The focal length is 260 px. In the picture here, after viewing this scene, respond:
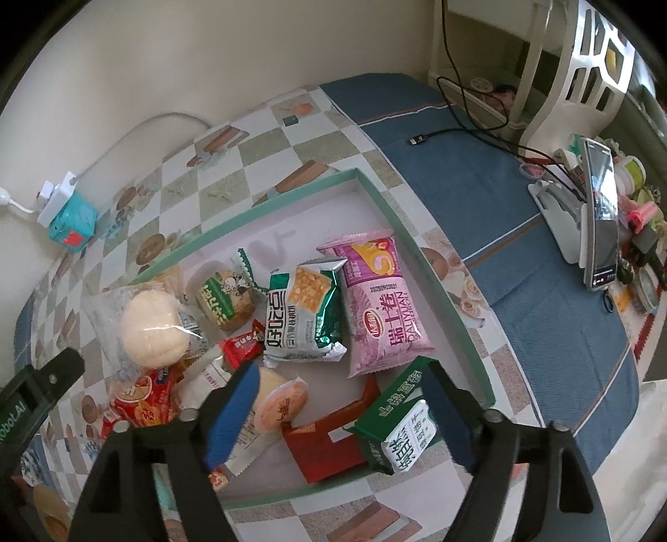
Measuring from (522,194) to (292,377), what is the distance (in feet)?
1.04

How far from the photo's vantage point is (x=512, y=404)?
0.16 meters

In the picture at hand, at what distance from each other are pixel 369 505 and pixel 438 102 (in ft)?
1.67

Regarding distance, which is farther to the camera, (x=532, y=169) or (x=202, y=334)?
(x=532, y=169)

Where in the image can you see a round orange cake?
(279,400)

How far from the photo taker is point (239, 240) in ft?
0.77

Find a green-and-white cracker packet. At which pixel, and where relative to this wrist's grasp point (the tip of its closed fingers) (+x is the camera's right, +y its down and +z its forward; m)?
(304, 313), offset (-0.022, -0.024, 0.034)

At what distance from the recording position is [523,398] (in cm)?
16.3

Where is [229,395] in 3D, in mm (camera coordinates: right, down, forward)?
(-39, 36, 82)

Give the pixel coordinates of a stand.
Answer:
(566, 226)

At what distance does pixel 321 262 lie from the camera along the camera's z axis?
0.17 metres

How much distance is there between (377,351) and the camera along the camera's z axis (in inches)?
6.23

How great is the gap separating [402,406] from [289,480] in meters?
0.12

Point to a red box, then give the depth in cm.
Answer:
(325, 446), 14.6 cm

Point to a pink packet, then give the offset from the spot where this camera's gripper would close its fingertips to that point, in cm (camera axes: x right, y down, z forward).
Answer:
(379, 300), offset (2.6, -3.2, 3.5)

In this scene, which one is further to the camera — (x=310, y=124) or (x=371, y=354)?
(x=310, y=124)

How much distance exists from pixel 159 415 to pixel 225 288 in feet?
0.37

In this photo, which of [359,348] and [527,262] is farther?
[527,262]

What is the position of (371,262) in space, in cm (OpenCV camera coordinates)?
(2.3, -2.2, 17.4)

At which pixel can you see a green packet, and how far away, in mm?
[396,430], 113 mm

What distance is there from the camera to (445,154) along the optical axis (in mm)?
255

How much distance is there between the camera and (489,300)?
0.640ft

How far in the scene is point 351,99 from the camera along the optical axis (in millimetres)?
312
